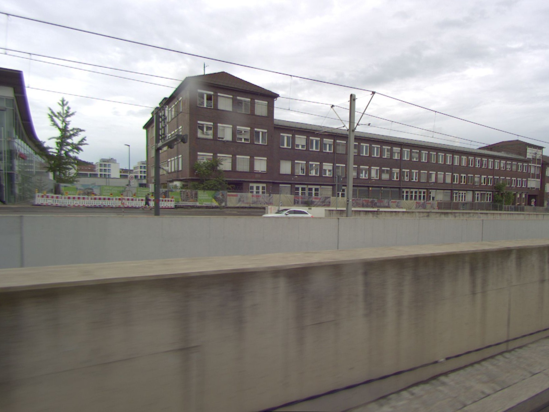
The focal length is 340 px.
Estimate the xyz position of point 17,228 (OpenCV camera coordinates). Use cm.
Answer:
(-664, 55, 912)

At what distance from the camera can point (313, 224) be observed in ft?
43.9

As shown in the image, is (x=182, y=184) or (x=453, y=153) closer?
(x=182, y=184)

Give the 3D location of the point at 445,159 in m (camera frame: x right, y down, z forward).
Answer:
(36.47, -9.51, 70.18)

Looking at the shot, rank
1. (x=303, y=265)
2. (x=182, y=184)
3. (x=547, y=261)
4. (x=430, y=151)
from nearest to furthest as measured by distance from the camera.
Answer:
(x=547, y=261) < (x=303, y=265) < (x=182, y=184) < (x=430, y=151)

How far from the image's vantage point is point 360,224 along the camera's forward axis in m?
14.5

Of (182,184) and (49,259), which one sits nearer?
(49,259)

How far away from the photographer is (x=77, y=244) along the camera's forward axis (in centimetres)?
972

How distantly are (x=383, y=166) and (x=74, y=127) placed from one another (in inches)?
1909

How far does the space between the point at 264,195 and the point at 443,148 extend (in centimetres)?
4508

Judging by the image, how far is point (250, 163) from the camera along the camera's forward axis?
47.6 m

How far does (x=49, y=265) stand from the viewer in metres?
9.40

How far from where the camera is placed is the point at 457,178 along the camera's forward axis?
72.2m

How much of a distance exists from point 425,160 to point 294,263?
6239 centimetres

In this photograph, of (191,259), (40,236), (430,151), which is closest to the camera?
(40,236)

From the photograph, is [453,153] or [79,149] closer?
[79,149]

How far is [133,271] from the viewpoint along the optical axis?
1040 cm

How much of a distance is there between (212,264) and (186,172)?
113 feet

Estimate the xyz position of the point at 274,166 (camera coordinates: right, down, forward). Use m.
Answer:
(0.04, -5.65, 50.57)

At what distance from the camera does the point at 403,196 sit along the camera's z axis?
64.4 m

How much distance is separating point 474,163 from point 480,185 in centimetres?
580

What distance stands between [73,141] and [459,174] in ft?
237

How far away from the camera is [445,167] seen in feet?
230
